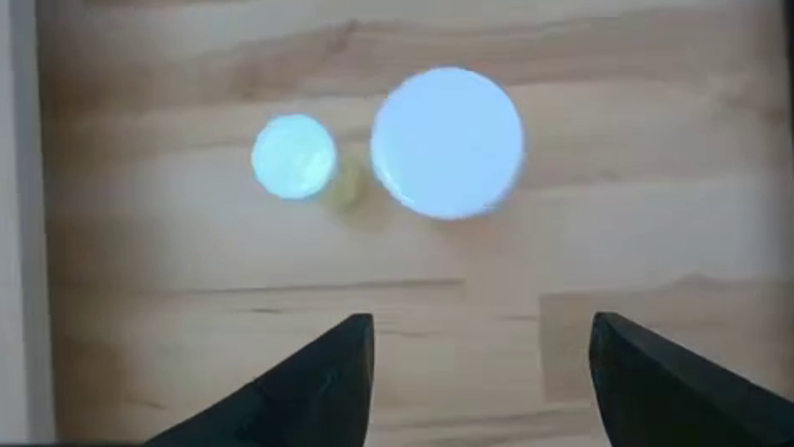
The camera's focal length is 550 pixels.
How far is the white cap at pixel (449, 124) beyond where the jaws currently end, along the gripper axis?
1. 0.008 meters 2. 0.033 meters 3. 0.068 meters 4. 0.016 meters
3
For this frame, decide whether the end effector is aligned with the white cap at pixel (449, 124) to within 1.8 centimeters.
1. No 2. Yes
1
